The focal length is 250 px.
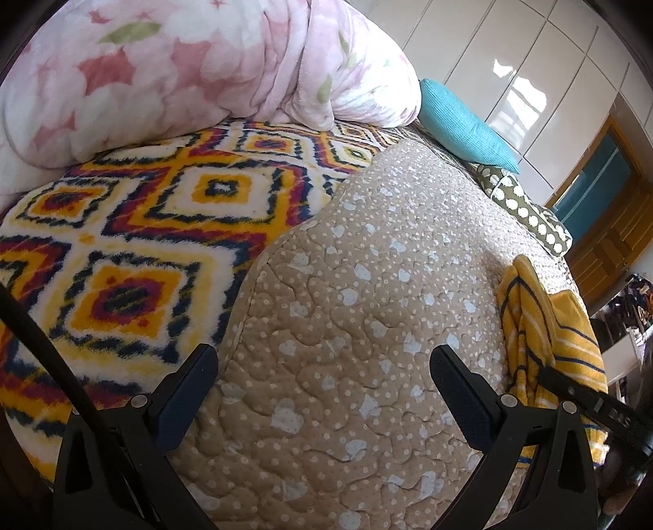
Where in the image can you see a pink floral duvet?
(184, 73)

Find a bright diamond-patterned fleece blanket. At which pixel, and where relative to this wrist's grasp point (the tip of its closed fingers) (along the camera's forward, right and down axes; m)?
[123, 228], offset (0.003, -0.142, -0.067)

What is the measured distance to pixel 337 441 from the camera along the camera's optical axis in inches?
4.04

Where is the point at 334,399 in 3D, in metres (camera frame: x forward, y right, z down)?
(0.118, 0.005, 0.065)

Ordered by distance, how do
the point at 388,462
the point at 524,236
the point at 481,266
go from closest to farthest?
the point at 388,462 < the point at 481,266 < the point at 524,236

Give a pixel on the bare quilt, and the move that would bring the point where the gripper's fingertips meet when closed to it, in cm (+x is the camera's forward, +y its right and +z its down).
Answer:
(347, 265), offset (5.4, 1.7, -4.1)

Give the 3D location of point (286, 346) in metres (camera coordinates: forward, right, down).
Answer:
(0.129, -0.020, 0.038)

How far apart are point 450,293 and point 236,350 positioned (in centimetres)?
19.3

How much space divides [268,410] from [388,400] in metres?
0.07

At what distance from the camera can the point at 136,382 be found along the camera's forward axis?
0.09m

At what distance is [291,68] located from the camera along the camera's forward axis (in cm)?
23.4

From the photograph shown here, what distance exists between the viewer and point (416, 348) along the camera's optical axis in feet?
0.53

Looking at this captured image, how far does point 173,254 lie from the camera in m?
0.14

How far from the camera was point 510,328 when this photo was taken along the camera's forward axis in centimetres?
21.2

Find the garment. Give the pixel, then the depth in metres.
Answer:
(531, 318), 0.191 metres

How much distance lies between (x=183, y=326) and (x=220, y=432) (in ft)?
0.20

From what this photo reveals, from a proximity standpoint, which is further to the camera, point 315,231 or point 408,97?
point 408,97

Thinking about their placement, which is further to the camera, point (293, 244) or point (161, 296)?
point (293, 244)

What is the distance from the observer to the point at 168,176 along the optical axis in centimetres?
18.3

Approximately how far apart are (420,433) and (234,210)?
0.20 metres

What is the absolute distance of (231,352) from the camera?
0.12 metres
